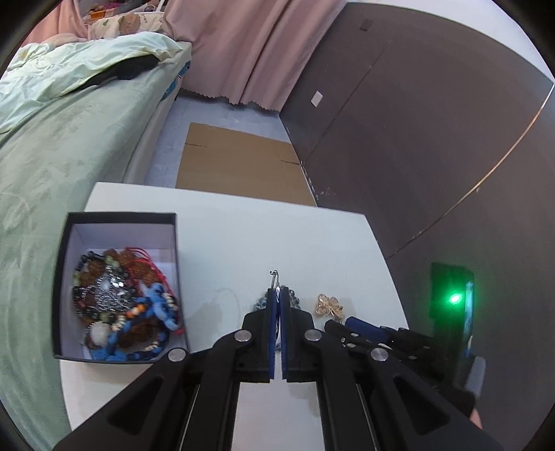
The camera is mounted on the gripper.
> Pixel (304, 71) is how far from the camera? I need it in cm. Roughly is fine. Digits only.
130
> Can you tell if pixel (301, 64) is closer to the camera than pixel (152, 345)?
No
> Is pixel (404, 154) further back in the scene than pixel (341, 365)?
Yes
> Please tell me the depth of pixel (341, 63) as seen from the camera. I need it in cm. Roughly is fine. Digits only.
95
